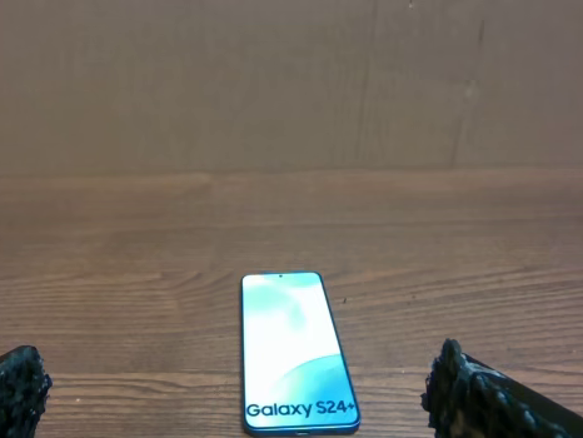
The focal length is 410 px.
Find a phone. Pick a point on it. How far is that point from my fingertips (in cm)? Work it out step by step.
Where the fingertips would meet: pixel (241, 369), depth ≈ 9.5 cm
Phone: pixel (298, 394), depth ≈ 27.0 cm
Ahead = object depth − fingertip depth = 27.0 − 9.5 = 17.5 cm
Right of the fingertips ≈ 3.6 cm
Down from the fingertips ≈ 7.9 cm
Distance = √(ahead² + right² + down²) = √(17.5² + 3.6² + 7.9²) = 19.5 cm
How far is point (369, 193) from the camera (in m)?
0.54
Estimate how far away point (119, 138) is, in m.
0.59
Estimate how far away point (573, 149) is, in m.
0.60
